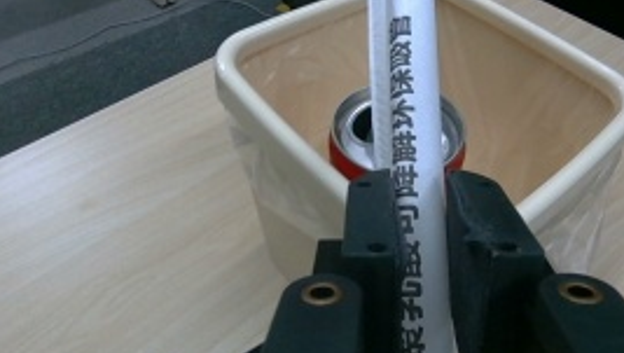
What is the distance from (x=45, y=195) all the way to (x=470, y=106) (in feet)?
0.987

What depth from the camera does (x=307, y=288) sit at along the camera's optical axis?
0.240ft

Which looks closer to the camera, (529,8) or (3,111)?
(529,8)

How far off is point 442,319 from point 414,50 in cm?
5.9

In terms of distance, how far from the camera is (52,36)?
164.3cm

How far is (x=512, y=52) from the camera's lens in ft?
0.888

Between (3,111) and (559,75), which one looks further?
(3,111)

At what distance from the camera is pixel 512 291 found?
7.2cm

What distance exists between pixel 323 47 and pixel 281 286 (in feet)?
0.493

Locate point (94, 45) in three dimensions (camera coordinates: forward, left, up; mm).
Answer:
(1611, 638, 390)

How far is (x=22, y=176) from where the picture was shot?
0.397m

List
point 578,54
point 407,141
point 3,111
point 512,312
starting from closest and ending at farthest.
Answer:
point 512,312 < point 407,141 < point 578,54 < point 3,111

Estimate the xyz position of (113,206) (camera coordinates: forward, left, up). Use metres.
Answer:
(0.376, 0.137, -0.021)

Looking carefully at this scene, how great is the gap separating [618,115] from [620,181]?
0.649 feet

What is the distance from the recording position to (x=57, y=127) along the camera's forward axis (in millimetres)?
1382

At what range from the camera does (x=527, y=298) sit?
0.072m

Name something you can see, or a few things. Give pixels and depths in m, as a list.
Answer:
- red drink can (354, 134): 0.203 m
- cream square tub (585, 85): 0.243 m
- long white paper-wrapped straw (400, 29): 0.115 m

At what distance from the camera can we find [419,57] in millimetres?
111
